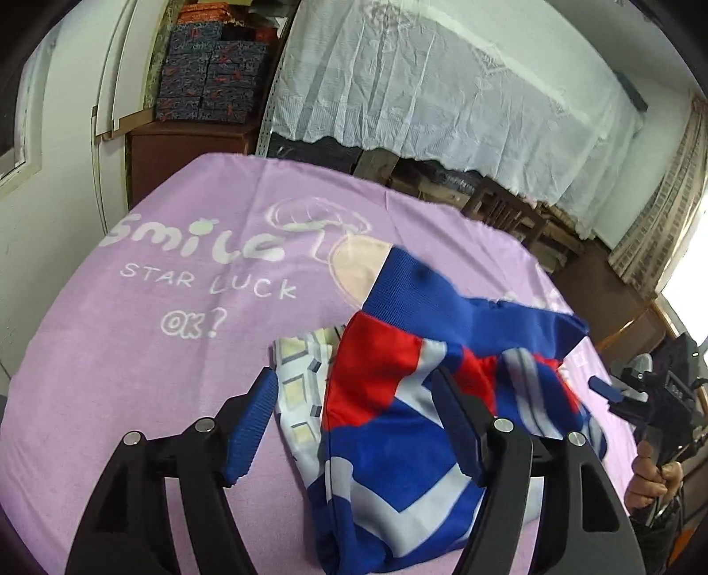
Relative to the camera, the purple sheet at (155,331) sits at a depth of 6.9 in.
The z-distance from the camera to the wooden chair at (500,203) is 37.0 in.
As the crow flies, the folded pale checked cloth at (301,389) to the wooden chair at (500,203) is 42.5 in.
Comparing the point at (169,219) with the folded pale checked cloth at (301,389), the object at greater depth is the point at (169,219).
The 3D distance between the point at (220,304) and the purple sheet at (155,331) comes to 2.5 in.
